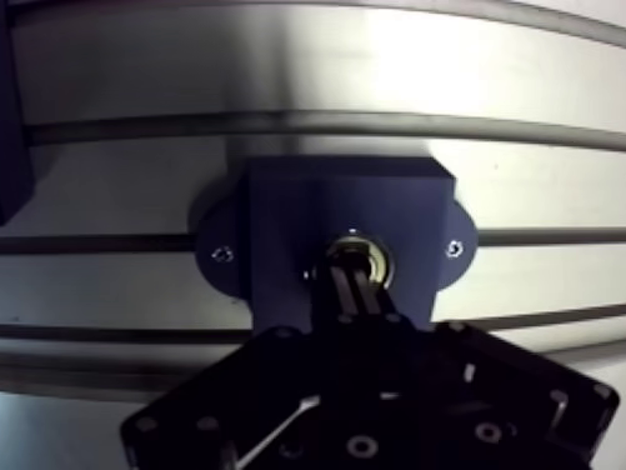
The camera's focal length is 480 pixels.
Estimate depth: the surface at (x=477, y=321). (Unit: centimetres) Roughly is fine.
24 cm
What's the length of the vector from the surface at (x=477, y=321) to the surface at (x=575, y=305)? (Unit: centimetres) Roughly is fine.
6 cm
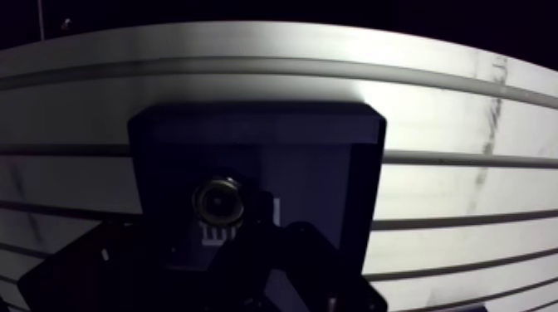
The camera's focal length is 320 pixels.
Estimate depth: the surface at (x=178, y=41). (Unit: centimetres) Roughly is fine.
16 cm
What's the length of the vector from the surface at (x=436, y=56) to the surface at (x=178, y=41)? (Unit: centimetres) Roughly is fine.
15 cm
